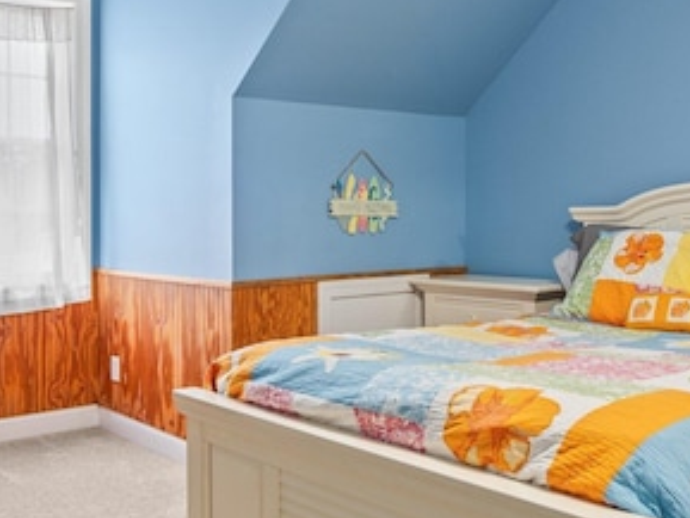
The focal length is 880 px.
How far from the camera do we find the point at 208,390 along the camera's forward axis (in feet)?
8.19

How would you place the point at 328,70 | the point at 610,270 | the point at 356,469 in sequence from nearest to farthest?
the point at 356,469 < the point at 610,270 < the point at 328,70

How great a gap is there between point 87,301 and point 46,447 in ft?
2.43

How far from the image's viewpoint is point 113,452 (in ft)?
12.9

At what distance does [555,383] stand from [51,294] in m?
2.89

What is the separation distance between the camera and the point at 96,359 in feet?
14.4

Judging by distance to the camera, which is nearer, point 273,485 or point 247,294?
point 273,485

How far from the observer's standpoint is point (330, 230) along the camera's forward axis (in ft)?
12.7

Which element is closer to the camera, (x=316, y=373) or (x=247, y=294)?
(x=316, y=373)

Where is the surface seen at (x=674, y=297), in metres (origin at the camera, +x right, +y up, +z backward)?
(1.05, -0.12, -2.85)

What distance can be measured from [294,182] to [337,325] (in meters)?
0.67

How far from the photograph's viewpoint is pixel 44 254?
410 cm

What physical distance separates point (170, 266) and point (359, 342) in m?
1.66

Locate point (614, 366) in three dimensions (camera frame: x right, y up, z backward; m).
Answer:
(0.64, -0.25, -2.13)

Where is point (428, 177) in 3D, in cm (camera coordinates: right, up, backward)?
(40, 40, -426)

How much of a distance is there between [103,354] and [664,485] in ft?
11.3

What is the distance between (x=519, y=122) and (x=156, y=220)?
176cm

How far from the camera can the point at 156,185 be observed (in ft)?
13.1

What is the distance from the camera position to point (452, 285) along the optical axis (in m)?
3.95

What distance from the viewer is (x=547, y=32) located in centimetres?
401

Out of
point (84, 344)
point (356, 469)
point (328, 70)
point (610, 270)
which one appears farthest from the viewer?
point (84, 344)

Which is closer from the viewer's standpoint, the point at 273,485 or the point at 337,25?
the point at 273,485

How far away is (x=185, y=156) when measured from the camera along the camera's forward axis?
12.5ft
